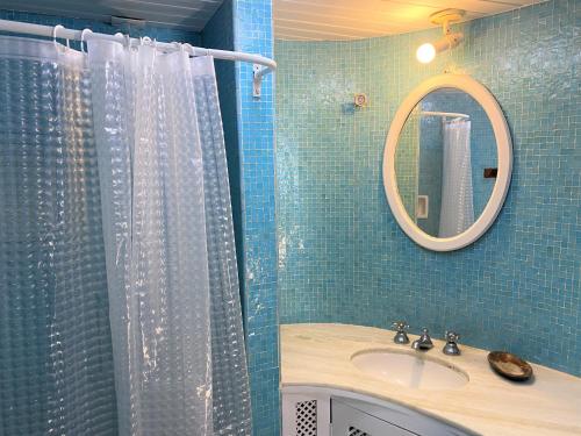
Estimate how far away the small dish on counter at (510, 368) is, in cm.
180.1
